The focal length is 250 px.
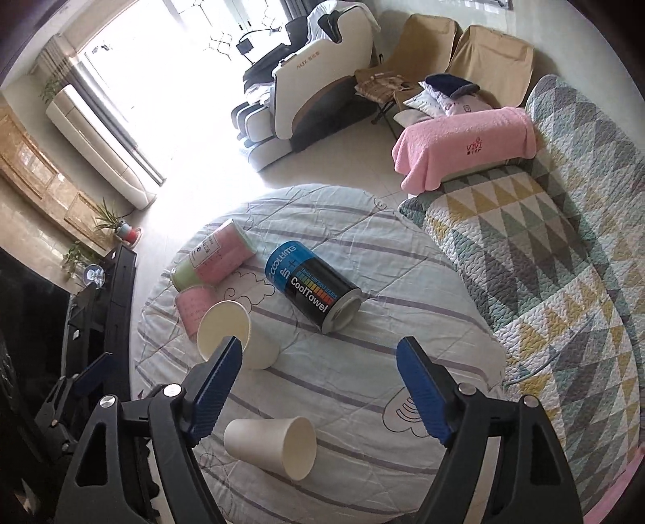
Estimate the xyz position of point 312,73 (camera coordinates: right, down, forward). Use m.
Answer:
(-0.034, -1.281, 1.185)

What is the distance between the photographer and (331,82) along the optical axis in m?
1.307

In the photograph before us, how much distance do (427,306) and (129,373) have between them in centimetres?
181.6

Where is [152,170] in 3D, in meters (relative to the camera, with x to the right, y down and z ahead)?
(-1.816, -1.161, 2.097)

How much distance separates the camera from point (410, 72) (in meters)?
1.198

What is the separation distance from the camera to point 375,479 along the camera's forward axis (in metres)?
0.202

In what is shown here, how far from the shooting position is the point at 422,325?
270 millimetres

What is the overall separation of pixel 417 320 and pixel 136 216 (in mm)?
2905

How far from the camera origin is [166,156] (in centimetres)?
236.2

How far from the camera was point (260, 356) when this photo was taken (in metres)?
0.265

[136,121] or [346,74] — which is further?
[136,121]

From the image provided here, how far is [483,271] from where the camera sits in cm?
61.0

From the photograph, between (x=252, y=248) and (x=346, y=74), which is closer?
(x=252, y=248)

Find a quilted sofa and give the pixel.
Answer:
[544,242]

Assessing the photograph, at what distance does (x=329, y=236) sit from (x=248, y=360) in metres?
0.208

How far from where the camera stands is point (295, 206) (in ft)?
1.339

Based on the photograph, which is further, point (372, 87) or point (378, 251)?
point (372, 87)

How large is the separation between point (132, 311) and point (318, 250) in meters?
1.813
